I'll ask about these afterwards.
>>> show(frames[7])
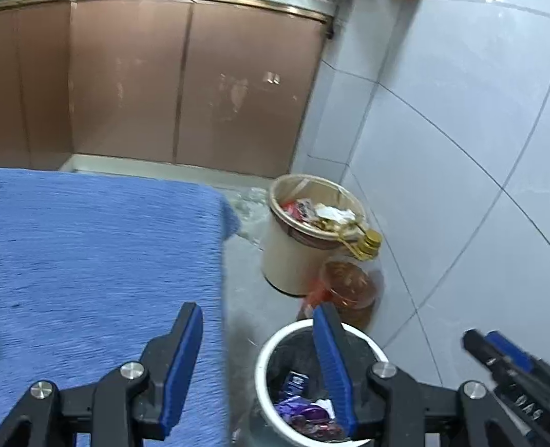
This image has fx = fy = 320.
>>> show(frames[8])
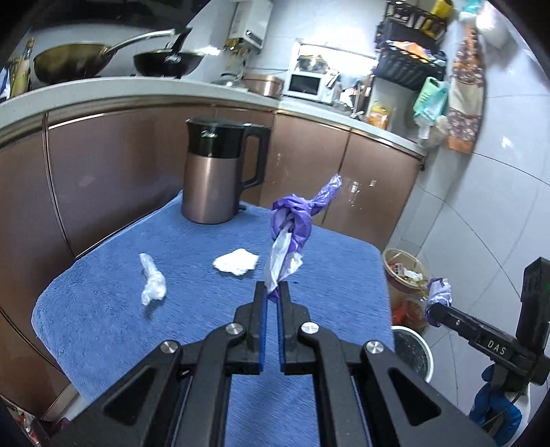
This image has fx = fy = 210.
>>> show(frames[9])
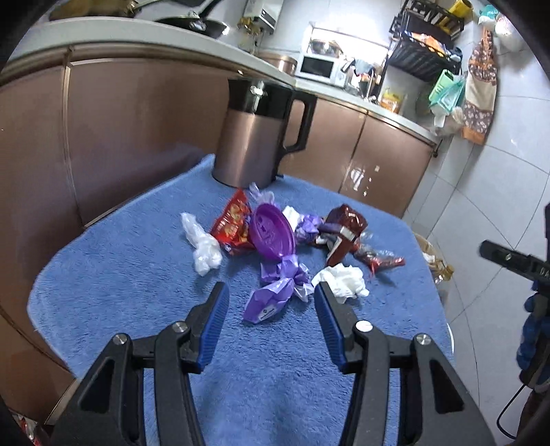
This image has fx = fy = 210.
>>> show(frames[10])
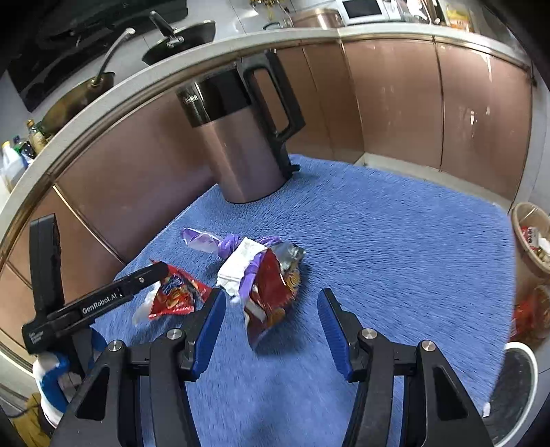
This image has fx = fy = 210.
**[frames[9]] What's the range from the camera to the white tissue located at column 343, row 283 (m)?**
0.254m

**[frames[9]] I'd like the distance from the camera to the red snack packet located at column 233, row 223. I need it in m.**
0.267m

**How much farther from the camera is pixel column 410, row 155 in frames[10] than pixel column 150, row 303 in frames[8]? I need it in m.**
0.563m

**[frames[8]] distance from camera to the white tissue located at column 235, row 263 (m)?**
0.374m

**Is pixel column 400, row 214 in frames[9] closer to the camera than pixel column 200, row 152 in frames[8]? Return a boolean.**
false

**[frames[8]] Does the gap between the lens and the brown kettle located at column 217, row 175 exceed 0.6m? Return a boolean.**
false

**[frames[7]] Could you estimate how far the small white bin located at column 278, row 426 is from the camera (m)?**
0.383m

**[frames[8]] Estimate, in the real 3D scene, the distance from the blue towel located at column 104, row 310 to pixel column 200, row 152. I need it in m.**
0.362m

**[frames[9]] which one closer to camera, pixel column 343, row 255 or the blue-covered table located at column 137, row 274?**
the blue-covered table located at column 137, row 274

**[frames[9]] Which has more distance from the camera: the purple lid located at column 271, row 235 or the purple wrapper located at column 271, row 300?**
the purple lid

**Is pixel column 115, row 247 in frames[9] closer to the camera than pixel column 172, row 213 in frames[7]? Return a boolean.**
true

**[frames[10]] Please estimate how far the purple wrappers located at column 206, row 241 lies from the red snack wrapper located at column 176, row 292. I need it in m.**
0.079m

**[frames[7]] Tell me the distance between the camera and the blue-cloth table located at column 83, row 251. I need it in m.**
0.300m

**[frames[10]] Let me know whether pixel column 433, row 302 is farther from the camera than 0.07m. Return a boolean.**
true

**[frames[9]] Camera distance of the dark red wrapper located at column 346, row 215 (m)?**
0.291m

